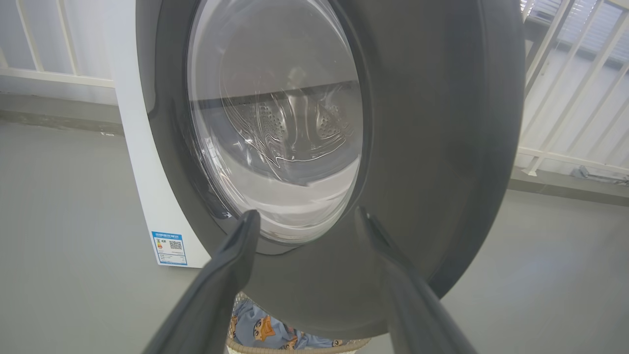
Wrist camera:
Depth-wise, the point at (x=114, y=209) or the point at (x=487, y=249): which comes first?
the point at (x=114, y=209)
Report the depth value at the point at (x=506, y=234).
~0.975 metres
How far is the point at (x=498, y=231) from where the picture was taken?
~0.976 metres
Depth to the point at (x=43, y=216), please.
~0.676 metres
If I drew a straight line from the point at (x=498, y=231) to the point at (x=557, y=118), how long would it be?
~0.808 metres
